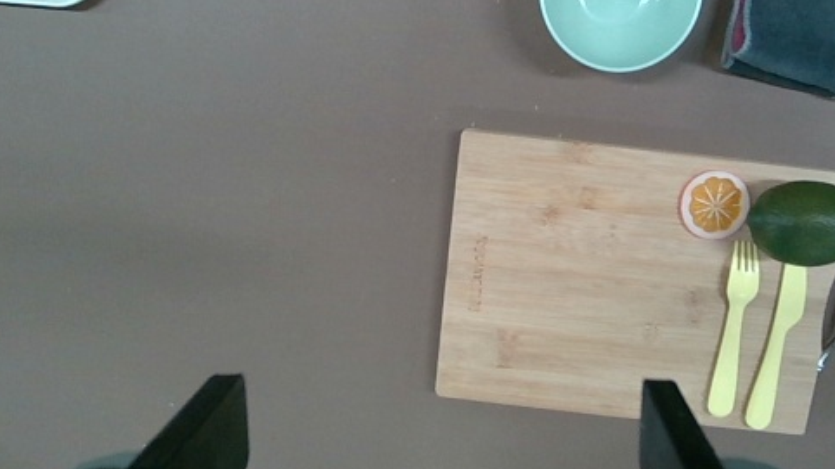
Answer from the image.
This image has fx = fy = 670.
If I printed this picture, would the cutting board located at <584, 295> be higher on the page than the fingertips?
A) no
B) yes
B
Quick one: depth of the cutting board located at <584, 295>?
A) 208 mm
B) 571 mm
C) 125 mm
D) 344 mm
B
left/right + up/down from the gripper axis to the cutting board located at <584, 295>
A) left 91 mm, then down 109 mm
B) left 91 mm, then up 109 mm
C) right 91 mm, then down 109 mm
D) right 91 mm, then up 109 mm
C
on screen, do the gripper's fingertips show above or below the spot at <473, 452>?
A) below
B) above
B
